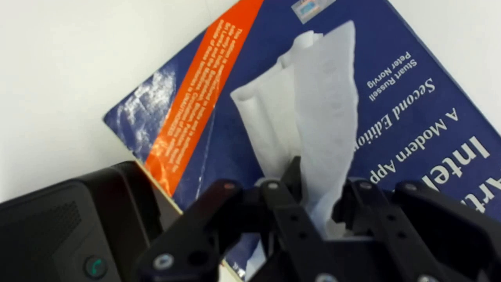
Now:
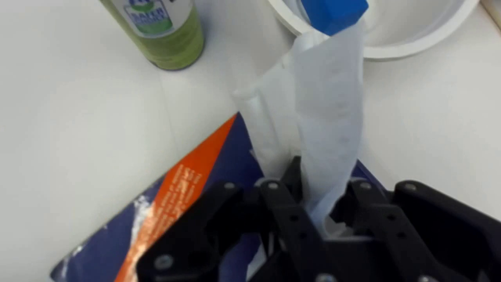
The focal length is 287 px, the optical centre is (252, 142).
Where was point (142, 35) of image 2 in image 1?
out of view
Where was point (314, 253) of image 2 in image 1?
on the gripper
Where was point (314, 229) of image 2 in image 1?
on the gripper
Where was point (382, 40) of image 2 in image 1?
out of view
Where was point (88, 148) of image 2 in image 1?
[124, 21]
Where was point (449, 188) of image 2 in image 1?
[490, 65]
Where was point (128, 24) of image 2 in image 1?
out of view
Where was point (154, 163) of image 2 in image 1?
[190, 36]
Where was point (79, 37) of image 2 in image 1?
out of view
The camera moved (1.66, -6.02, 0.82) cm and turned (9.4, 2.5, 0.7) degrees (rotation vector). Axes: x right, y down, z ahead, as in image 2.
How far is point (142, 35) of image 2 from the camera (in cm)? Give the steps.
Match in image 1: out of view, so can't triangulate
Depth by eye ≈ 17.1 cm
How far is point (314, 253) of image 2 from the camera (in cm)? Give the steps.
Match in image 1: it moves with the camera, so can't triangulate
Depth by eye ≈ 7.7 cm
